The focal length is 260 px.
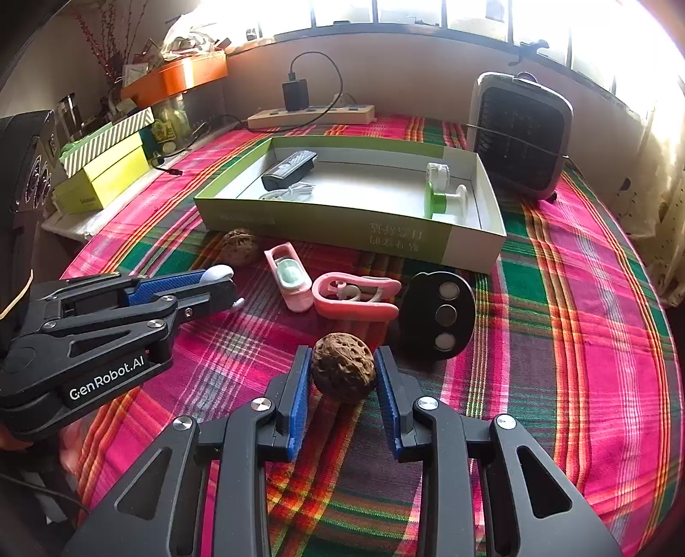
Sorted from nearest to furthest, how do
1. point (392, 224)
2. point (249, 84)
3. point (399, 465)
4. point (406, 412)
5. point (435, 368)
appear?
1. point (406, 412)
2. point (399, 465)
3. point (435, 368)
4. point (392, 224)
5. point (249, 84)

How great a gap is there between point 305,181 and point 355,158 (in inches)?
2.60

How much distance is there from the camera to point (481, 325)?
0.140 meters

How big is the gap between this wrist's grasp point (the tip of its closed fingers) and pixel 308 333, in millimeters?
28

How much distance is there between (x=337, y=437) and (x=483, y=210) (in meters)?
0.202

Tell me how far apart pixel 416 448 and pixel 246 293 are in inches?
5.54

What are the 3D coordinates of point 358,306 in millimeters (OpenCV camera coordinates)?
(10, 10, 137)

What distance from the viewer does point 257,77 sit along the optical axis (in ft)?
1.503

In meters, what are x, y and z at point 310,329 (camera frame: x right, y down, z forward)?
(-0.017, 0.024, 0.148)

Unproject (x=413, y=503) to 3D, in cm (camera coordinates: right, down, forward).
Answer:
(3.2, 9.5, 8.4)

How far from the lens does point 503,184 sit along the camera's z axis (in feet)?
0.775

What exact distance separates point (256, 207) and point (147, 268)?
0.409 ft

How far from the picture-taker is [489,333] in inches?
5.38

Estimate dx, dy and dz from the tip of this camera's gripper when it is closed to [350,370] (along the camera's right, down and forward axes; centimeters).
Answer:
(0.3, -0.4, -2.9)

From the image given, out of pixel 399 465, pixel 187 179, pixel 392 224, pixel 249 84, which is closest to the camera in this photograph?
pixel 399 465

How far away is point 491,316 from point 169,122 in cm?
67.9

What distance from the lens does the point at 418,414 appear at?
7.5 cm

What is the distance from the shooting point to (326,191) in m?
0.242

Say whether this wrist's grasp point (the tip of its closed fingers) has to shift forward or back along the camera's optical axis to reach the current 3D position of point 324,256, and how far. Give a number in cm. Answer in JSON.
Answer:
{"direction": "forward", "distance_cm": 5.5}

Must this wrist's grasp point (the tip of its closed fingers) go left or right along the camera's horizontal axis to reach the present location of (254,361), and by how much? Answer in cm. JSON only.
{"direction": "left", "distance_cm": 4.9}

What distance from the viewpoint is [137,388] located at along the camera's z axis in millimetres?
122

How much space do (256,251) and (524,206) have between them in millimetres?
262

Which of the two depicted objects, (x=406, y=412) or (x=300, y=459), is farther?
(x=300, y=459)

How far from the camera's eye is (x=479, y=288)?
158 millimetres

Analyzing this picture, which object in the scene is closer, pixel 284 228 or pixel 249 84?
pixel 284 228

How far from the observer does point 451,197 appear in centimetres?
18.2
